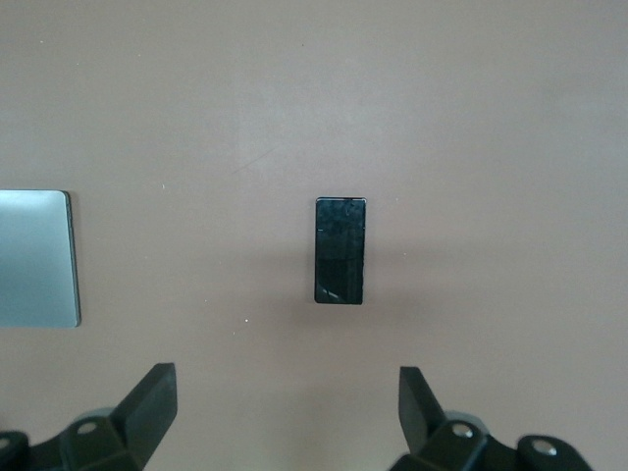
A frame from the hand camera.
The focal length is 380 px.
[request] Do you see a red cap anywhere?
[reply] No.
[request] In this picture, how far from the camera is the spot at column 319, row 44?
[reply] Roughly 52.3 cm.
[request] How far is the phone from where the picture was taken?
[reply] Roughly 55.7 cm.
